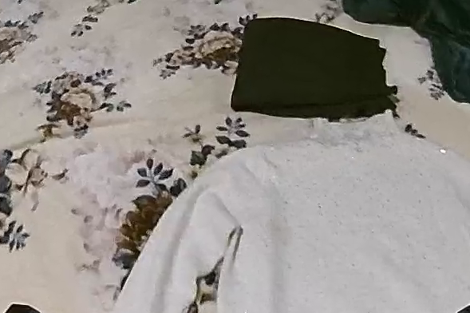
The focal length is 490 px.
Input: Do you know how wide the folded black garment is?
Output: 28.6 cm.
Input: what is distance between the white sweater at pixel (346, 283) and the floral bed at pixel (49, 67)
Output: 70.8 cm.
